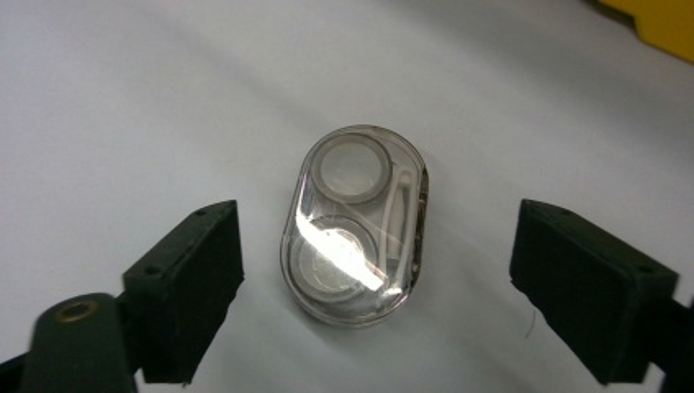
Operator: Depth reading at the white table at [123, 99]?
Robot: Maybe 0.147 meters.
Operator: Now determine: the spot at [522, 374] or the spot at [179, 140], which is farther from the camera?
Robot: Probably the spot at [179, 140].
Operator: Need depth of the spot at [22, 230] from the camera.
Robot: 0.124 meters, roughly.
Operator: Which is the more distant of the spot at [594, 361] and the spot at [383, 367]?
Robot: The spot at [383, 367] sits farther back.
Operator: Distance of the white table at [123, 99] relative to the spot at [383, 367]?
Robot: I'd say 0.144 meters.
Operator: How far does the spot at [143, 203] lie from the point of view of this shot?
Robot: Maybe 0.127 meters.
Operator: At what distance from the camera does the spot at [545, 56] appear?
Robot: About 0.153 meters from the camera.
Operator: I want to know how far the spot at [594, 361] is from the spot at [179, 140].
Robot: Approximately 0.144 meters.
